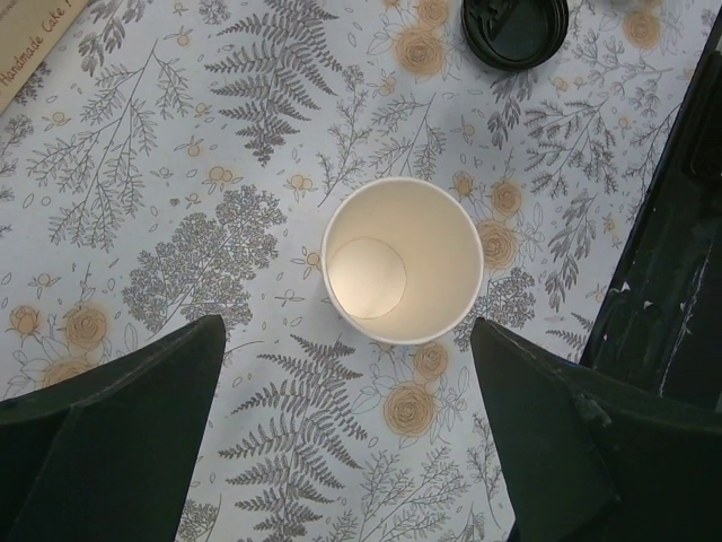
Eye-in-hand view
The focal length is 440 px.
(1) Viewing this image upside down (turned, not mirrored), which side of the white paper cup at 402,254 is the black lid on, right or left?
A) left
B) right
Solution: A
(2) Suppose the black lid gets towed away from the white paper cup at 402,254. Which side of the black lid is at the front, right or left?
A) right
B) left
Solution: A
